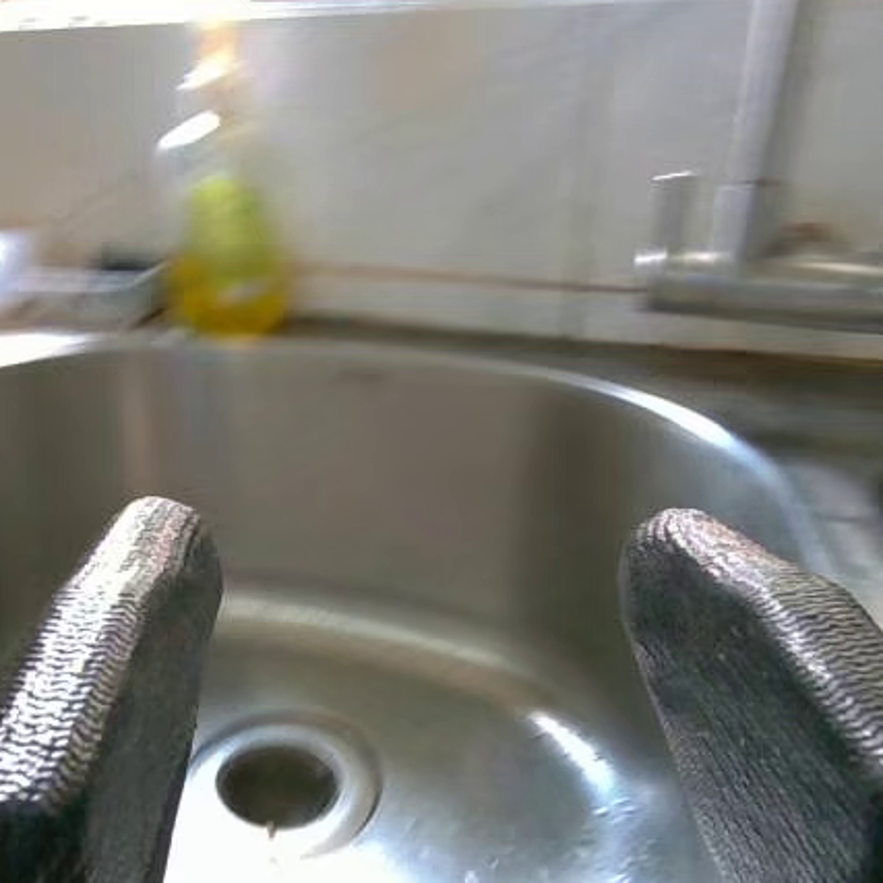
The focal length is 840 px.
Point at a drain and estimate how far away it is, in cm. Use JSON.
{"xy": [278, 788], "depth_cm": 45.1}
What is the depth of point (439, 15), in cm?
46.5
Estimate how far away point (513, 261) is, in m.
0.500
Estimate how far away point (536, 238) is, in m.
0.491
